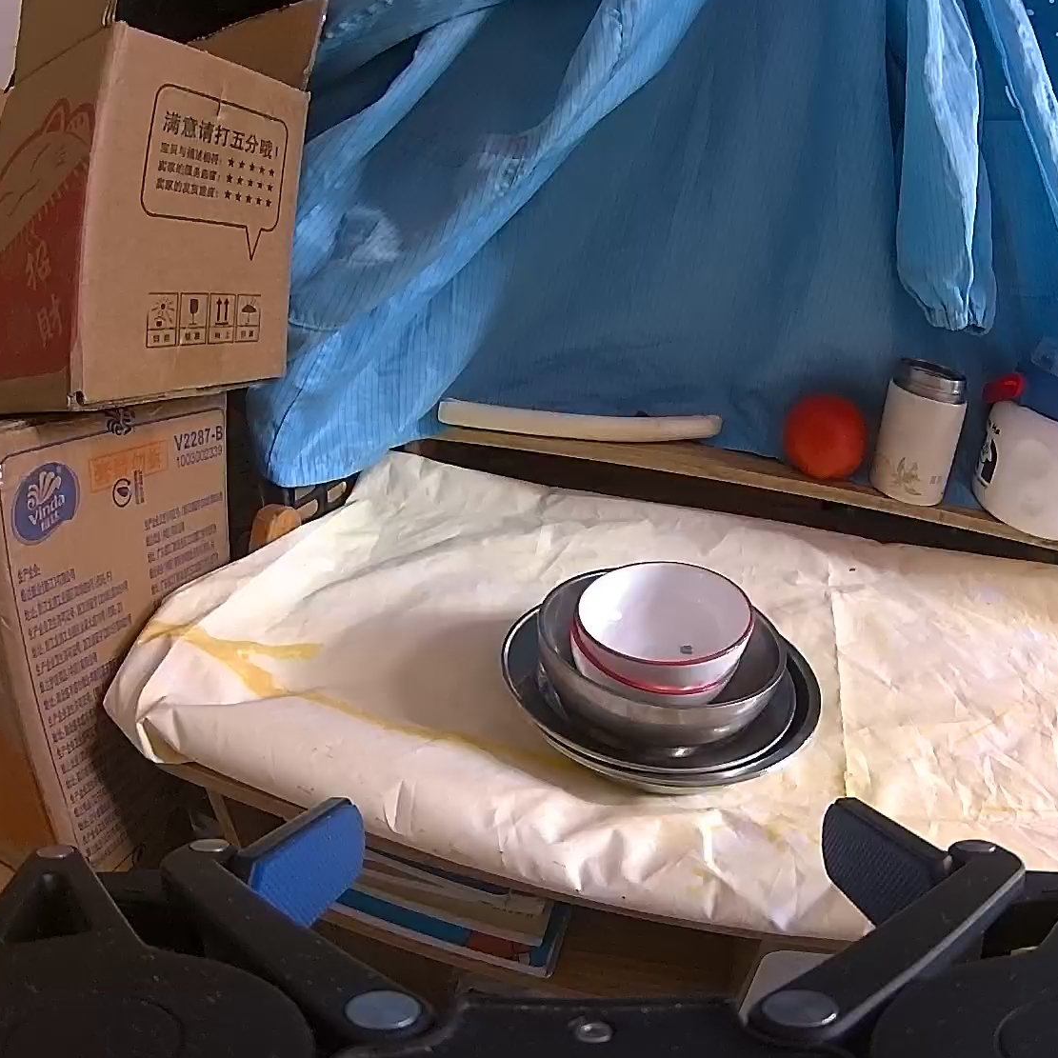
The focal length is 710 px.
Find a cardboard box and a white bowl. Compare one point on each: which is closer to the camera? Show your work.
Cardboard box: at (95, 224), depth: about 21.8 cm
White bowl: at (656, 624), depth: about 35.6 cm
Compare the depths: 21.8 < 35.6
Closer: cardboard box
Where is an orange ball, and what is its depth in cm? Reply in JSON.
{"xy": [825, 439], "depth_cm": 52.2}
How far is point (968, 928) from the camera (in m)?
0.07
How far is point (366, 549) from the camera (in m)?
0.52
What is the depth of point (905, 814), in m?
0.33
